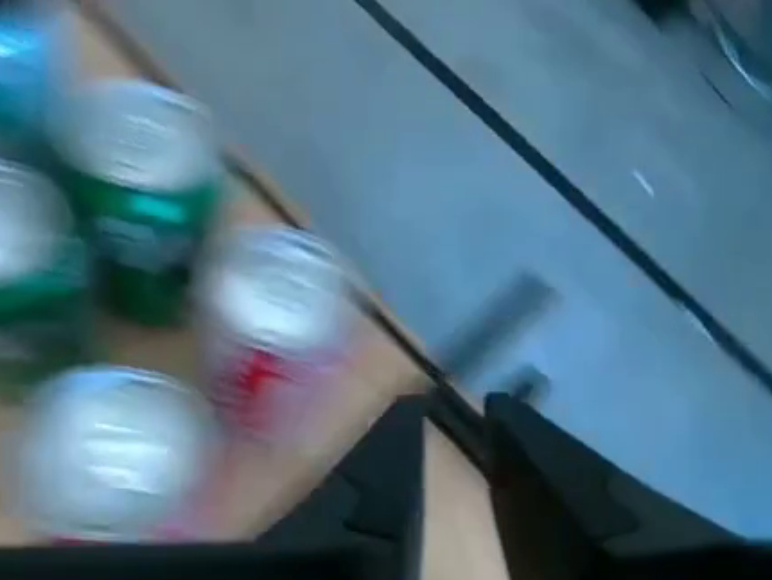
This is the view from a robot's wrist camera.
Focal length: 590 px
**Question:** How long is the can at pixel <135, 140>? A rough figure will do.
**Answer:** About 5 in.

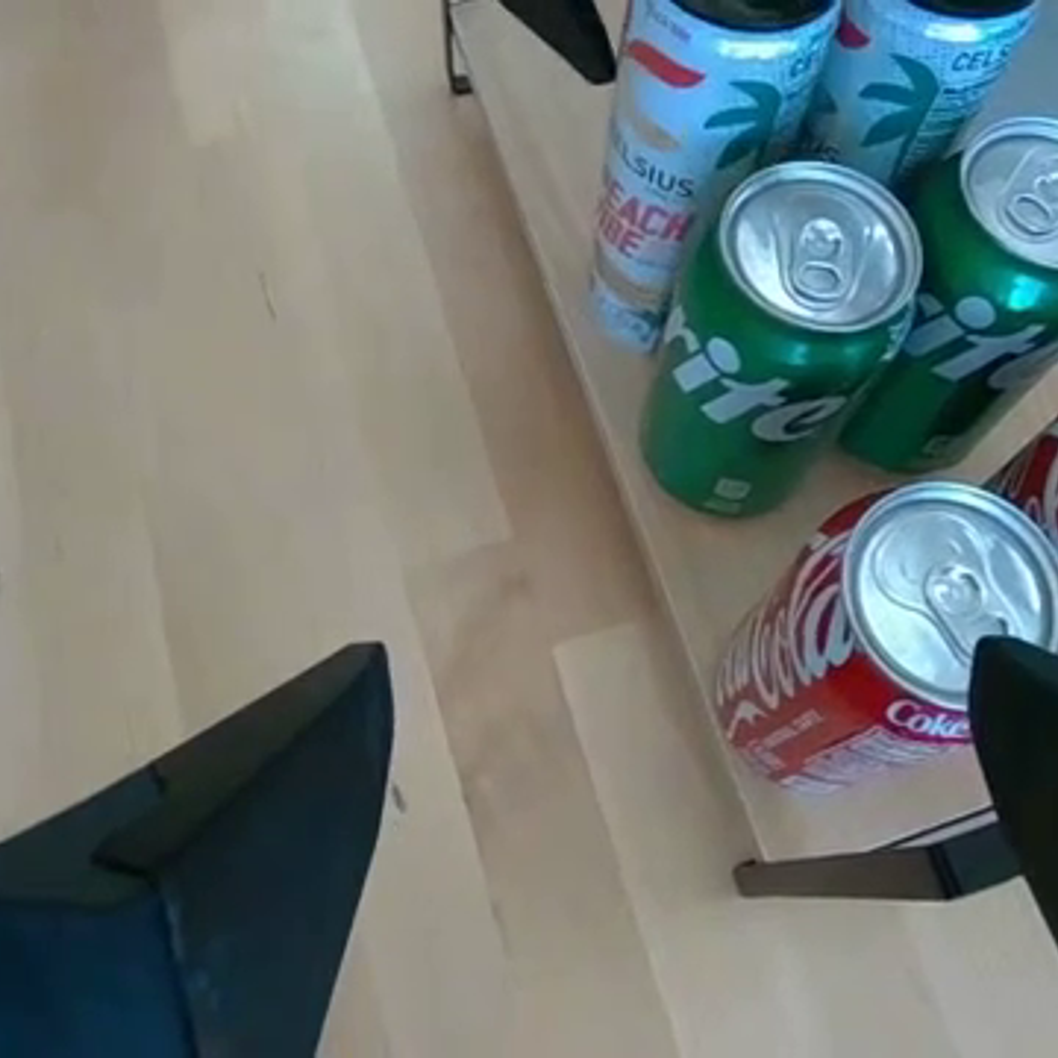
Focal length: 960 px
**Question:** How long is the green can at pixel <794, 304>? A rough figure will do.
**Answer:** About 5 in.

